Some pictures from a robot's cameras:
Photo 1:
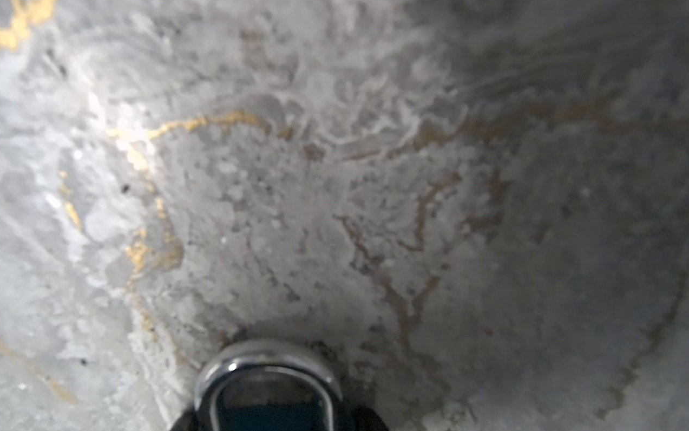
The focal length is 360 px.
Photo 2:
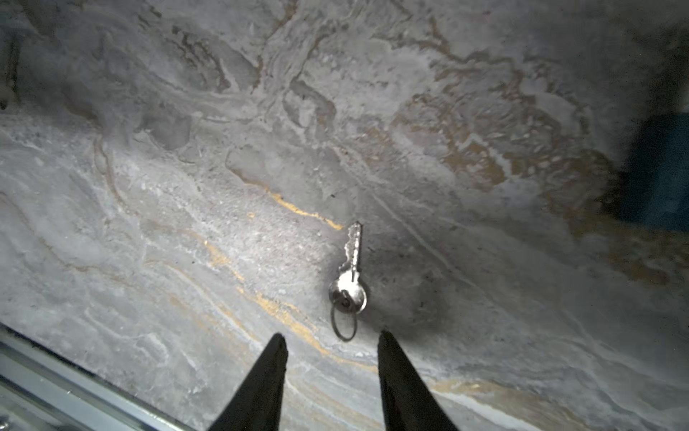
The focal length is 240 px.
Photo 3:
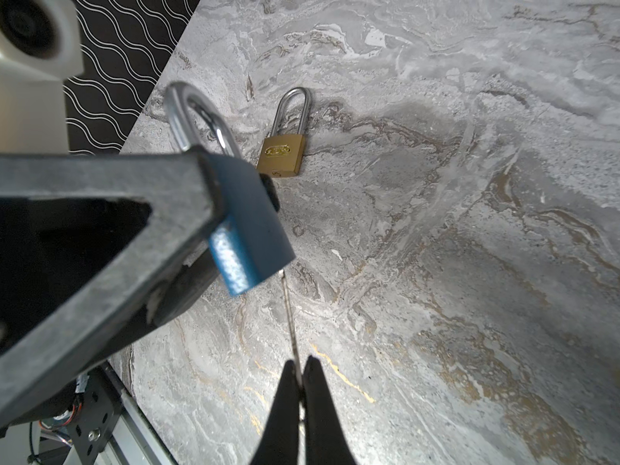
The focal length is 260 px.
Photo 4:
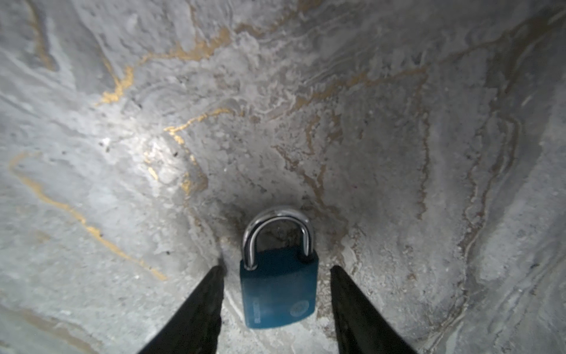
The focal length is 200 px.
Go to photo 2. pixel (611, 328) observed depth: 97 millimetres
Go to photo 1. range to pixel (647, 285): 85 millimetres
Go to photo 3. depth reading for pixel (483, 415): 175 millimetres
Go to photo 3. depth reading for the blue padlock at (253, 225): 68 millimetres
